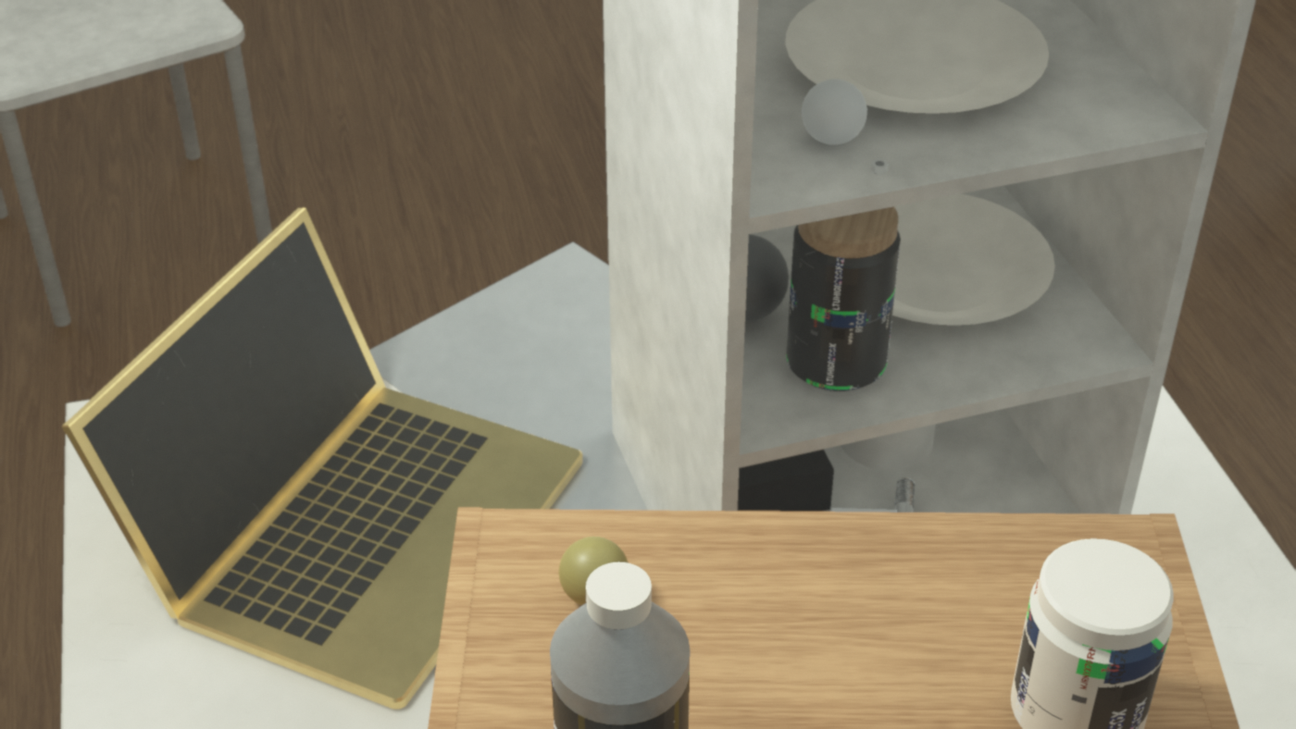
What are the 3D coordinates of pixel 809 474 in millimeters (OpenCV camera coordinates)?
(132, 90, 1442)

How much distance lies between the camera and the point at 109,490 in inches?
52.21

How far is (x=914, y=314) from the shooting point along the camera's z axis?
4.371ft

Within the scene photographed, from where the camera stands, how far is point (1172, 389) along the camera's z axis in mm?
2919

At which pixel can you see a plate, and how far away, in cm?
(967, 262), 139.8 cm

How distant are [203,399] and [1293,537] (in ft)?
6.026

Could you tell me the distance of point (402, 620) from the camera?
1.384 meters

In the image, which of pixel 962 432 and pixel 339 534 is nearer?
pixel 339 534

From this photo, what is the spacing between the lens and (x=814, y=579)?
1013mm

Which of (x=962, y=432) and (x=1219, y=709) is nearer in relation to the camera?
(x=1219, y=709)

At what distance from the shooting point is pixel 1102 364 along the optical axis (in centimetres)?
130.7

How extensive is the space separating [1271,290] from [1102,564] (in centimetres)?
241.7

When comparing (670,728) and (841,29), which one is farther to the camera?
(841,29)

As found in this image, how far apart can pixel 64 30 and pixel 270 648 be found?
1869 mm

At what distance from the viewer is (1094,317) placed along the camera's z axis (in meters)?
1.350

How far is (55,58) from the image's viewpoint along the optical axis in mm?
2851

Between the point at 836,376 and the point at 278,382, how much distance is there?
0.494 metres

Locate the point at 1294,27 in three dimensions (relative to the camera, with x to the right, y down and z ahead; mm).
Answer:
(1409, -735, 3848)
